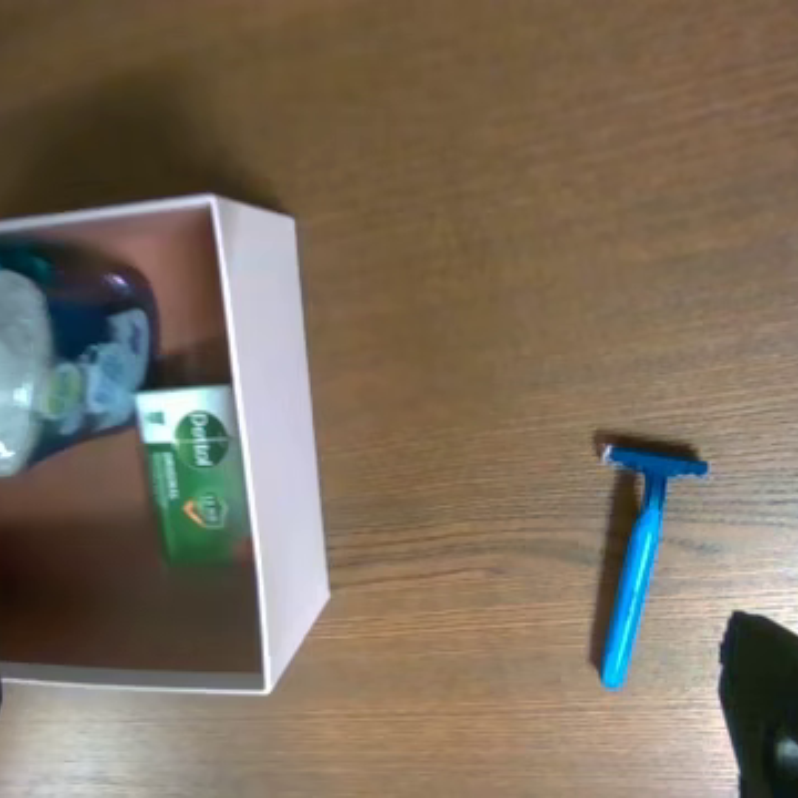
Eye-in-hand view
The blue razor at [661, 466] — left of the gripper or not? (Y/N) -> N
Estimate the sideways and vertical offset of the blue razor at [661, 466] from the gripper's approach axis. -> right 13.8 cm, down 8.6 cm
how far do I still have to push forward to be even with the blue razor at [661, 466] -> 20.0 cm
